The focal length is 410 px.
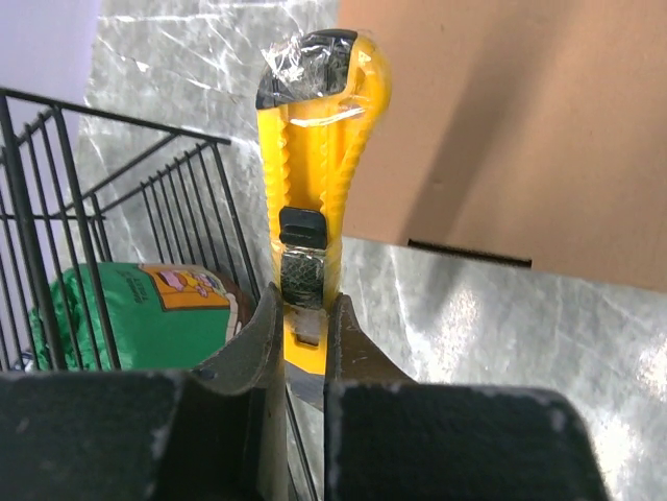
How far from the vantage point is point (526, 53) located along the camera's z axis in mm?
181

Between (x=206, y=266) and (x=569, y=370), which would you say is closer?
(x=569, y=370)

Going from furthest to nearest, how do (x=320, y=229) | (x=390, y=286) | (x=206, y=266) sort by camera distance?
(x=206, y=266) > (x=390, y=286) > (x=320, y=229)

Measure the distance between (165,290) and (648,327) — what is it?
0.952ft

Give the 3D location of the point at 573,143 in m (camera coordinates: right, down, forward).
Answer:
(0.104, -0.047, 0.174)

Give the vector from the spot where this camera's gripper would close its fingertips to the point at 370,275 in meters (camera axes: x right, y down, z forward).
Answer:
(0.033, -0.002, 0.145)

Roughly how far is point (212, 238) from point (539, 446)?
360 millimetres

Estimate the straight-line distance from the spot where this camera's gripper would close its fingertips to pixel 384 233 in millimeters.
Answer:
83

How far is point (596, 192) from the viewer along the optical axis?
17.1 cm

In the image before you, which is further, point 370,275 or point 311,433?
point 370,275

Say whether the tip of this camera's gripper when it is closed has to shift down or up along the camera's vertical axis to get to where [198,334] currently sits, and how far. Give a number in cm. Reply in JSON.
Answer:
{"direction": "down", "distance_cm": 3.8}

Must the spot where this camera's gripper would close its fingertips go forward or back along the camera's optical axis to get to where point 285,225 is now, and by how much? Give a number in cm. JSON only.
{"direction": "back", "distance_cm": 3.0}

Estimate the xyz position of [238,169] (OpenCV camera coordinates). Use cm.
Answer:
(-8.1, -7.1, 34.9)

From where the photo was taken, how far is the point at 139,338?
24.8cm

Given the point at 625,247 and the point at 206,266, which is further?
the point at 206,266

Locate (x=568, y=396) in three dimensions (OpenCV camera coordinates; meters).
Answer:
(0.138, 0.084, 0.237)

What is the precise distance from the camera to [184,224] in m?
0.383

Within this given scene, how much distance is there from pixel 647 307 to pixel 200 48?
0.386m

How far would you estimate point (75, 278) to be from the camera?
252 mm

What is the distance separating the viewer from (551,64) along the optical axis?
0.176 m

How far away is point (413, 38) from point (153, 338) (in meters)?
0.229

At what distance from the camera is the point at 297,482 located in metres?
0.089

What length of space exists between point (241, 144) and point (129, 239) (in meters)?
0.175

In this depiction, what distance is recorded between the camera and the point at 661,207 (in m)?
0.161

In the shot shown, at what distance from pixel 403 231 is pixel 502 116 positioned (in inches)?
2.81

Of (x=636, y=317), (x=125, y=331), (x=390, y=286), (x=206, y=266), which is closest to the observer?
(x=636, y=317)

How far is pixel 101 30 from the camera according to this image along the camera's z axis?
0.432m
